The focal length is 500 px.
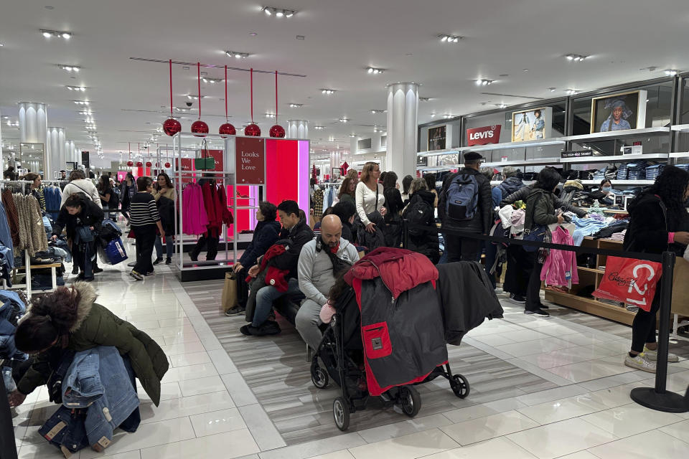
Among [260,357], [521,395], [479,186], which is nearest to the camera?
[521,395]

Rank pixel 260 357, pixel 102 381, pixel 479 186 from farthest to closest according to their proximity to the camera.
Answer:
1. pixel 479 186
2. pixel 260 357
3. pixel 102 381

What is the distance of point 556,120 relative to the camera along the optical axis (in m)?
12.7

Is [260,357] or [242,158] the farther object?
[242,158]

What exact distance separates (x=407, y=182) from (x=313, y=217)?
13.1 ft

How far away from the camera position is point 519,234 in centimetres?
611

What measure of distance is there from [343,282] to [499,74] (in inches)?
323

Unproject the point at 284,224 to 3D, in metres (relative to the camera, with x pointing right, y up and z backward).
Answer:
(-0.57, 0.04, -4.78)

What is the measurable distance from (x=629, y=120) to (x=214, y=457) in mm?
10768

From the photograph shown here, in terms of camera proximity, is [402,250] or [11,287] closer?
[402,250]

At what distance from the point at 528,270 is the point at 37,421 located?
500cm

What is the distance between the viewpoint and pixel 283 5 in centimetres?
610

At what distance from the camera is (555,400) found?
3.45 m

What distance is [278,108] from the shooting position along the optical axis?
14727mm

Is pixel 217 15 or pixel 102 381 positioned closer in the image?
pixel 102 381

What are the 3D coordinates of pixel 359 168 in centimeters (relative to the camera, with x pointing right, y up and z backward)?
(71, 295, -2427)

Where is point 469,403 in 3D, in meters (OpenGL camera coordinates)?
(0.84, -1.17, -3.38)

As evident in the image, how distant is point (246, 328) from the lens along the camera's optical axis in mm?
4871

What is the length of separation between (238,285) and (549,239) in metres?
3.50

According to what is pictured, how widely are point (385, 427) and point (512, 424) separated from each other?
0.78m

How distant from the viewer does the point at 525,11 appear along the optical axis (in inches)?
242

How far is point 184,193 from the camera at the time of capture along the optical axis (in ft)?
24.6

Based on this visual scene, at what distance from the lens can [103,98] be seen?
1345cm
